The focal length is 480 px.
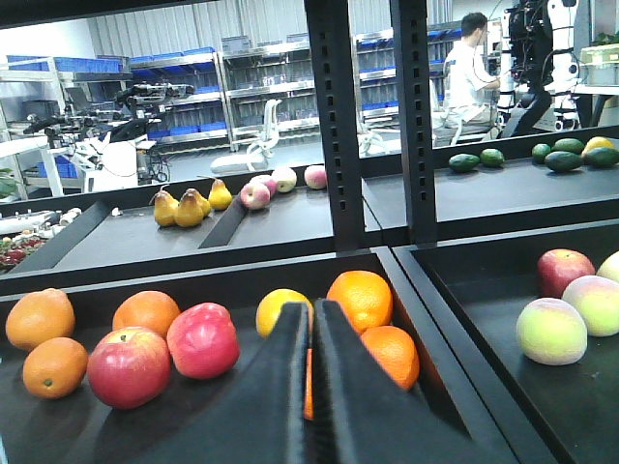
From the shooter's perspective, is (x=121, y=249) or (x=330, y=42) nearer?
(x=330, y=42)

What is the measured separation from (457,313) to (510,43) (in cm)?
218.2

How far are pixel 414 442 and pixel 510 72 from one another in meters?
2.780

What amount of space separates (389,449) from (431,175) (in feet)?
2.439

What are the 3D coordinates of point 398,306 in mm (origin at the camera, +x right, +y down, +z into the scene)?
(112, 117, 636)

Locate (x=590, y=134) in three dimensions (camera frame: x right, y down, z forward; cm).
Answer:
(89.5, -26.9, 158.7)

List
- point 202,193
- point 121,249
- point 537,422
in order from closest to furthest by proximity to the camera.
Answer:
point 537,422 < point 121,249 < point 202,193

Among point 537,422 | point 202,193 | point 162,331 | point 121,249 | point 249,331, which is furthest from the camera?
point 202,193

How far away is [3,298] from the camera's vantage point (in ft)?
2.647

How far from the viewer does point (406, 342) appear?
0.540m

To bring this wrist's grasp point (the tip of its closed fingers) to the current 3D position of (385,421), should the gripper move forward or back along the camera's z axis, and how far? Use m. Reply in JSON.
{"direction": "back", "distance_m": 0.052}

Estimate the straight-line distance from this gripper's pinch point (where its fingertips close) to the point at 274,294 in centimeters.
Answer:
55.5

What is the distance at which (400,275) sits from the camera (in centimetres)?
70.7

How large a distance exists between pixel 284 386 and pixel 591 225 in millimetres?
830

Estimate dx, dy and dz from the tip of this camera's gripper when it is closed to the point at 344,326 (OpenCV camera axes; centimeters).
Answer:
(0.7, -0.7, -1.7)

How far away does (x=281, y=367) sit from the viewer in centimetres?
8.5

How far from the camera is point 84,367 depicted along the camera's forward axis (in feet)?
2.101

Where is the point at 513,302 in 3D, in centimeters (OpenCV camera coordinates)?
(29.7, 12.6, 72.9)

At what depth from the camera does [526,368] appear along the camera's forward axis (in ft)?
1.894

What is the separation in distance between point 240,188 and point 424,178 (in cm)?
86.6

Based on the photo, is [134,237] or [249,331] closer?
[249,331]

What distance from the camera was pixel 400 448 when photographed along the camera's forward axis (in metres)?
0.061

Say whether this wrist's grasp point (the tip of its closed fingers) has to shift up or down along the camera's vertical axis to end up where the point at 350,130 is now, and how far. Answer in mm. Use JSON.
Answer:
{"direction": "up", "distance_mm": 170}

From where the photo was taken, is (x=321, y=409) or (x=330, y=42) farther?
(x=330, y=42)

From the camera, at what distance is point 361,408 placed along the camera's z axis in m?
0.073

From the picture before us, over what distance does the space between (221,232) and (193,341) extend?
0.576 meters

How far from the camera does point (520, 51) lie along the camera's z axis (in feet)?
7.725
